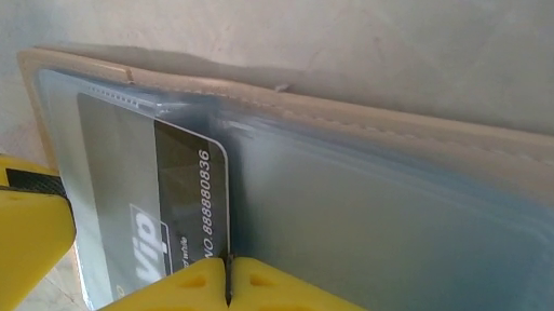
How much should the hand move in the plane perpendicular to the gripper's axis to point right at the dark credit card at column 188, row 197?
0.4 inches to the left, then 0.5 inches up
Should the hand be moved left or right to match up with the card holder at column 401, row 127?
right
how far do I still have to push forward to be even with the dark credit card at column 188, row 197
around 0.6 inches
